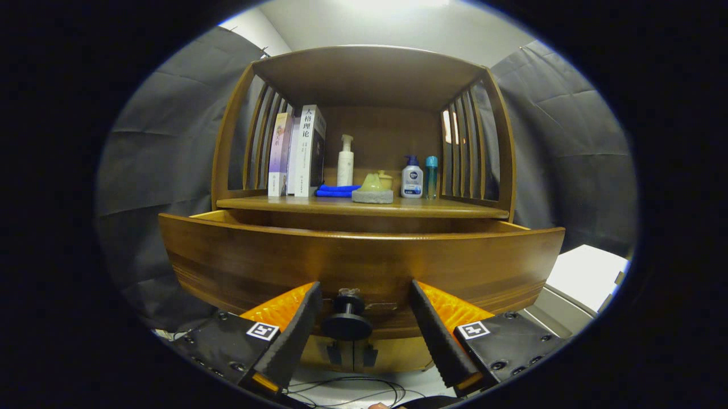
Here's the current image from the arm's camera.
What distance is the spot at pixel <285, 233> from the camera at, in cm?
13.4 centimeters
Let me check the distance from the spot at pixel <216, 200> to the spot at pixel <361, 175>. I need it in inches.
17.4 inches
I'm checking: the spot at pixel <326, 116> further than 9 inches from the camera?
yes
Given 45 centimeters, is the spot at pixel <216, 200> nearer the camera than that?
yes
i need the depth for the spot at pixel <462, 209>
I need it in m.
0.287 meters
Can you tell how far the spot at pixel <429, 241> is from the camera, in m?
0.138 meters
